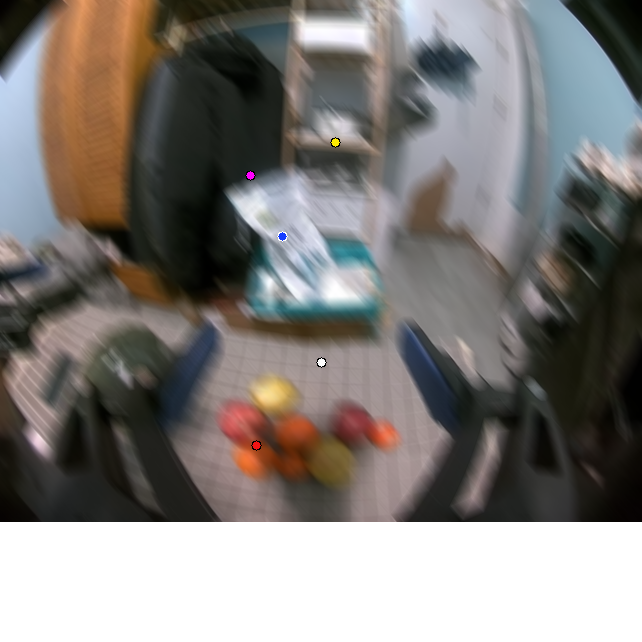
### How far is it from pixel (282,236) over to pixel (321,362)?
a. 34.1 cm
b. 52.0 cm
a

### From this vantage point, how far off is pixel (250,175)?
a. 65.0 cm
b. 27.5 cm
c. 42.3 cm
a

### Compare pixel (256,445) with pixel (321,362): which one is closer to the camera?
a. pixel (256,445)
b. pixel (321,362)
a

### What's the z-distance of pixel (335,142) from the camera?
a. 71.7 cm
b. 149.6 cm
a

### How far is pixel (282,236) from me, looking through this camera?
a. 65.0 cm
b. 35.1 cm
a

